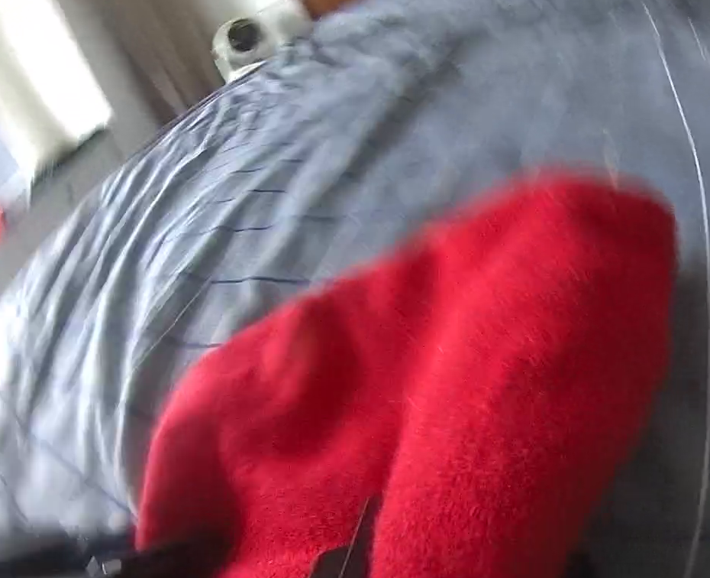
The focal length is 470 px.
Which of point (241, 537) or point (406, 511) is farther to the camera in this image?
point (241, 537)

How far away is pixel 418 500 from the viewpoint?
3.33 inches

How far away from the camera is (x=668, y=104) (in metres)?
0.275

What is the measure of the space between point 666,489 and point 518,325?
68mm

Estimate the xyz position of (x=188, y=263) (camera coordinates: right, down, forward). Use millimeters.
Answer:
(-125, -23, 340)

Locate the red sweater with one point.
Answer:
(443, 362)

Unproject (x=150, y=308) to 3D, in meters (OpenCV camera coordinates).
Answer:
(-0.149, 0.007, 0.319)

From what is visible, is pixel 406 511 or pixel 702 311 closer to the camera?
pixel 406 511

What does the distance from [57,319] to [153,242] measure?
0.458 feet

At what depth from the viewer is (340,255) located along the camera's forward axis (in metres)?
0.265

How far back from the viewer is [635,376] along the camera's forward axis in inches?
3.76

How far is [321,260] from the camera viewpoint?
27.0cm

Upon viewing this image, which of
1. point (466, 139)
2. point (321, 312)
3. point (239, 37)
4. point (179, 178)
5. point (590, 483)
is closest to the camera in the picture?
point (590, 483)

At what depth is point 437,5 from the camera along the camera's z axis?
96.6 cm

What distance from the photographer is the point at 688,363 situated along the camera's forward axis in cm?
12.9

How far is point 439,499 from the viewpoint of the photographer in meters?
0.082

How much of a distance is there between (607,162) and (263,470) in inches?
9.31

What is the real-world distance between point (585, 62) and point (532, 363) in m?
0.444
